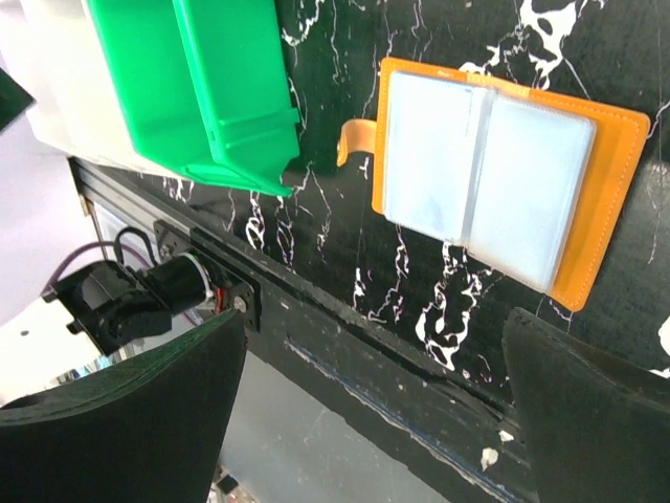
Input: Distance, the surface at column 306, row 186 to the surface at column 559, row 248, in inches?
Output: 8.4 in
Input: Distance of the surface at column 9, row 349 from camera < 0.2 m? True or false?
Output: false
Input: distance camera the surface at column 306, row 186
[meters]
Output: 0.377 m
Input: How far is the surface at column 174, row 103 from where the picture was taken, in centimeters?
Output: 38.7 cm
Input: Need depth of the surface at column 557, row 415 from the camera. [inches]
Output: 3.8 in
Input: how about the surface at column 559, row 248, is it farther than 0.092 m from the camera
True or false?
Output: true
